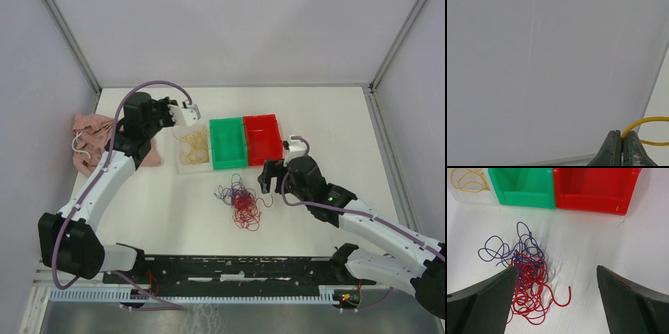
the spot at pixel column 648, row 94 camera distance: 59.4 centimeters.
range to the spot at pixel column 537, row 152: 61.7 centimeters.
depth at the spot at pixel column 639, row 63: 56.1 centimeters.
